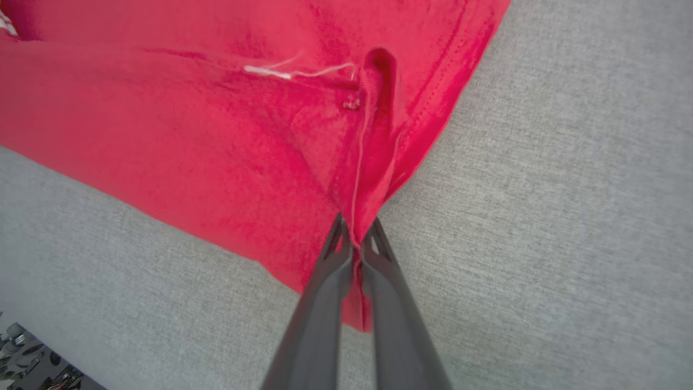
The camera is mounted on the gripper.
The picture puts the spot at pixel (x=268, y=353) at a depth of 13 cm.
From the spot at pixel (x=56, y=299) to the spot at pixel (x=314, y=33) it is 24 cm.
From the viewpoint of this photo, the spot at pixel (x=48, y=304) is 17 cm away.
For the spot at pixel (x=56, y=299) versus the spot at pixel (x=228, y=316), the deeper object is the spot at pixel (x=56, y=299).
